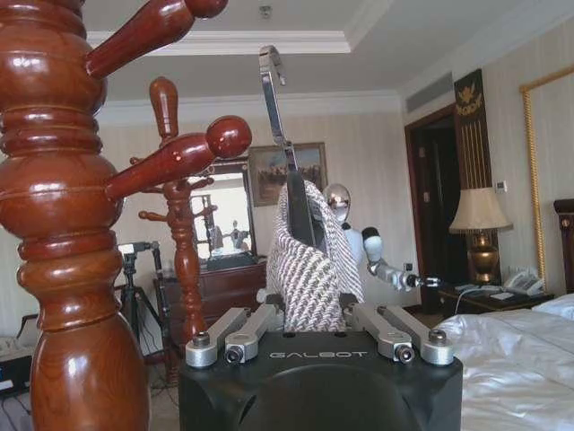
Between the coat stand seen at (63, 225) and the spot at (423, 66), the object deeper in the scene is the spot at (423, 66).
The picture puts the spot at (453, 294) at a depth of 2.55 m.
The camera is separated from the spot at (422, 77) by 3.48 m.
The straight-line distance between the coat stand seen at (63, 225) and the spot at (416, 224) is 4.00 m.
